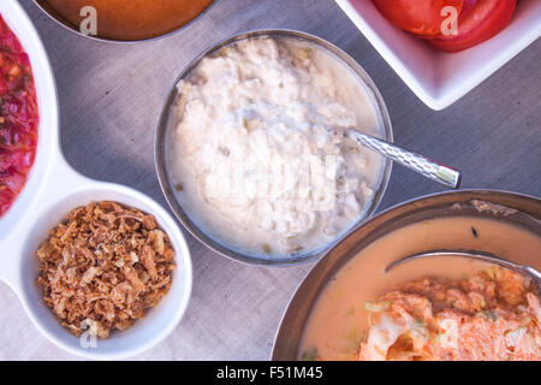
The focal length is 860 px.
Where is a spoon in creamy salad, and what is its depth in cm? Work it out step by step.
Position in the image: (410, 160)
Edges: (348, 132), (459, 182)
Span in the image = sqrt((459 - 348)^2 + (182 - 132)^2) = 122 px
True span ≈ 6.4 cm
Distance from the camera = focal length * true span / span in the image = 860 * 6.4 / 122 = 45.1 cm
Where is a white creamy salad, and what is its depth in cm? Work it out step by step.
Position in the image: (272, 148)
Edges: (248, 40), (296, 252)
Span in the image = sqrt((296 - 248)^2 + (252 - 40)^2) = 217 px
True span ≈ 12.4 cm
Distance from the camera = focal length * true span / span in the image = 860 * 12.4 / 217 = 49.1 cm
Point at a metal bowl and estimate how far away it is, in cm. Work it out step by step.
Position in the image: (168, 120)
Edges: (171, 205), (370, 82)
Span in the image = sqrt((370 - 171)^2 + (205 - 82)^2) = 234 px
True span ≈ 13.5 cm
Distance from the camera = focal length * true span / span in the image = 860 * 13.5 / 234 = 49.6 cm
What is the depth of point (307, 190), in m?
0.48
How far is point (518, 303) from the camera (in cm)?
47.4
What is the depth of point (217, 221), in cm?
50.1
